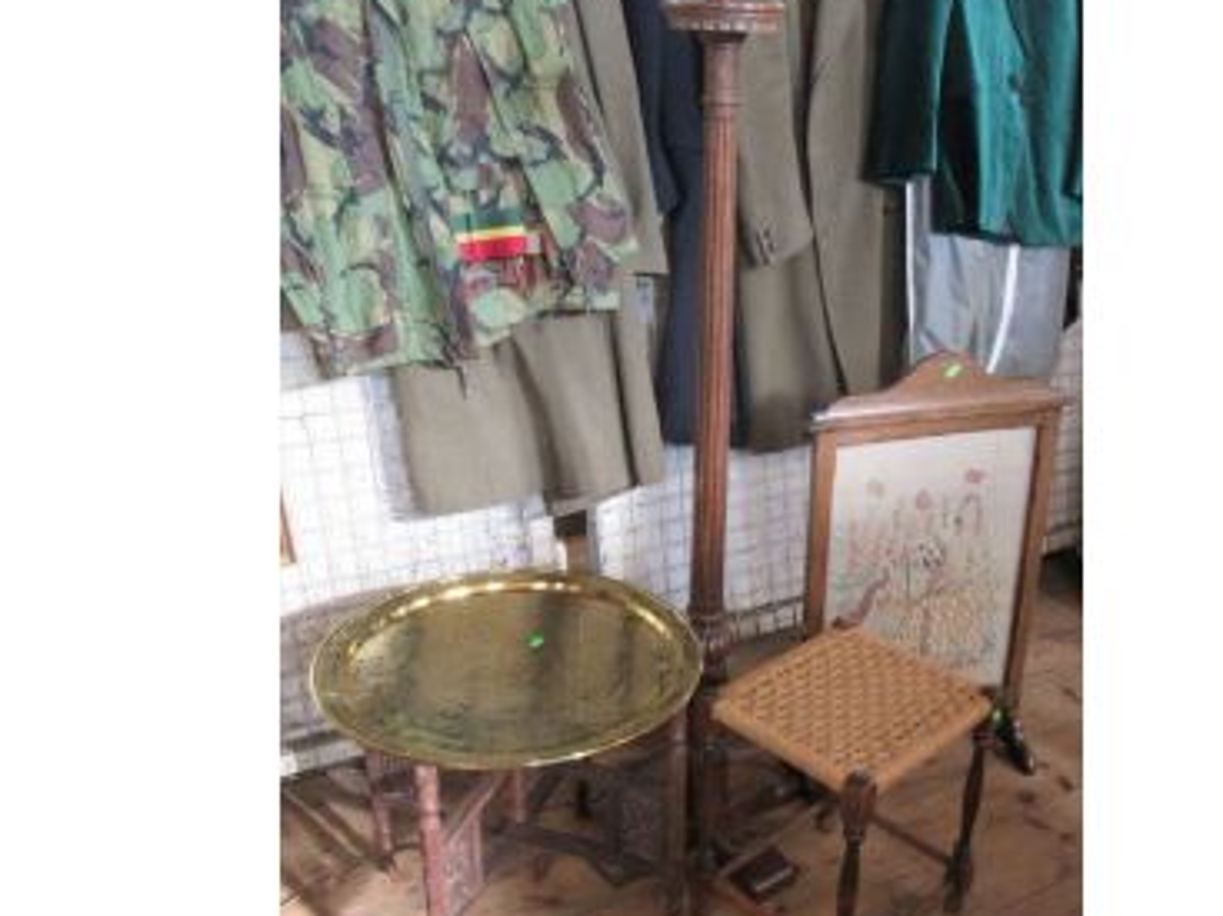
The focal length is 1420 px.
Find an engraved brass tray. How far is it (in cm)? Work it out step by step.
Location: (508, 671)
Endpoints: (311, 684), (698, 654)
Span in pixels = √((698 − 311)² + (684 − 654)²) = 388 px
Physical span ≈ 52.3 cm
Depth = focal length × physical span ÷ span in pixels = 1420 × 52.3 ÷ 388 = 191.4 cm
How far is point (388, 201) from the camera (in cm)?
204.8
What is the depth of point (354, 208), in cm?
202.1
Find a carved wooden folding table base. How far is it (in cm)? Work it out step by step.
Location: (521, 807)
Endpoints: (381, 857), (681, 821)
Span in pixels = √((681 − 381)² + (857 − 821)²) = 302 px
Physical span ≈ 45.8 cm
Depth = focal length × physical span ÷ span in pixels = 1420 × 45.8 ÷ 302 = 215.4 cm
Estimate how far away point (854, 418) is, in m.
2.22
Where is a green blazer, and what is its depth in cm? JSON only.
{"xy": [988, 38], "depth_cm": 237.6}
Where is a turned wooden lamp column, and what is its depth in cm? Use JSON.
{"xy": [714, 271], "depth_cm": 198.1}
